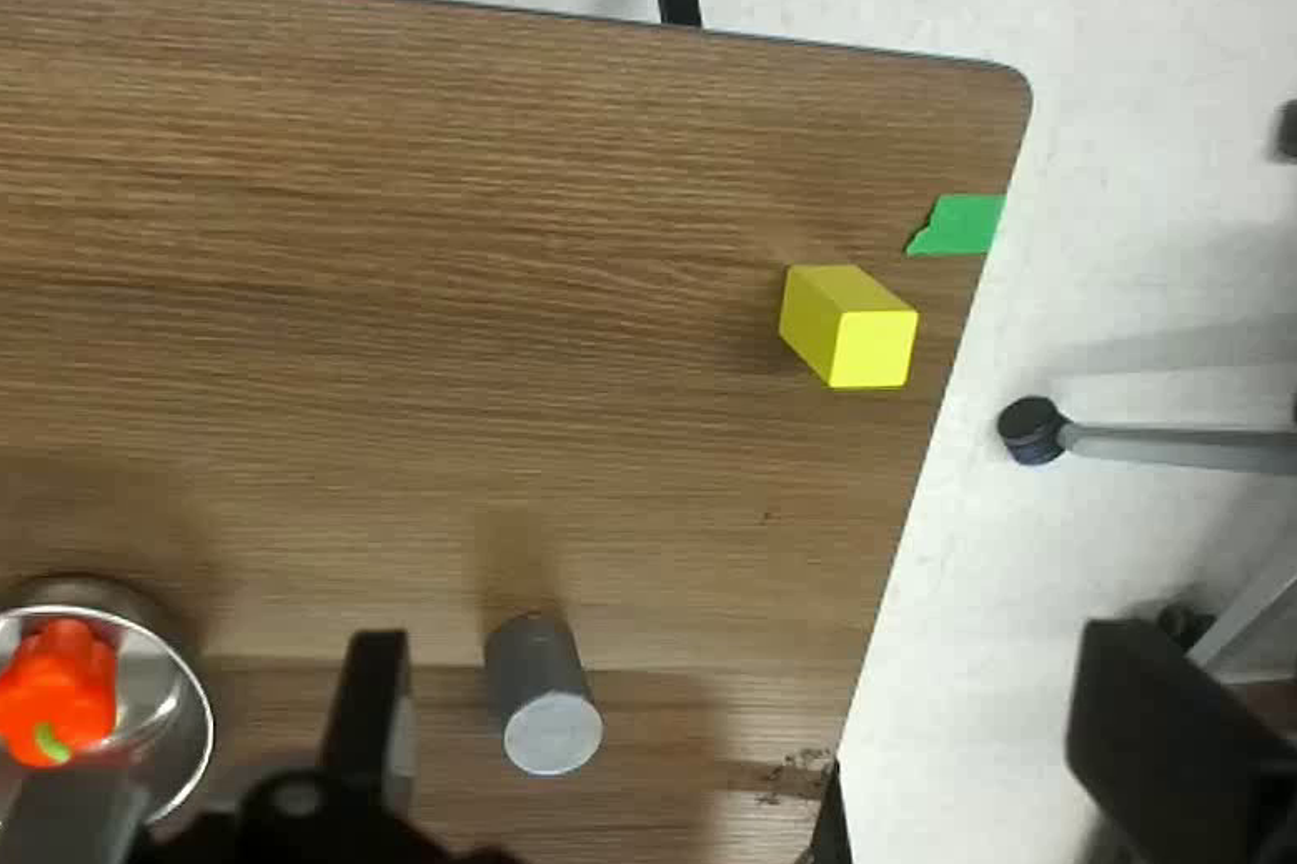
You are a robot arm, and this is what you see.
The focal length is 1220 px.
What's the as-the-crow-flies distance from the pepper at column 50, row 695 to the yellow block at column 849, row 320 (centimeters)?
Straight line: 34.4 centimeters.
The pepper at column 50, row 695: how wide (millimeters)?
Around 56 millimeters across.
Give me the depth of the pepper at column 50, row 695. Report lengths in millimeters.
486 millimeters from the camera.
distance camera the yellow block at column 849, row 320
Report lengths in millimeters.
The yellow block at column 849, row 320 sits about 460 millimeters away.
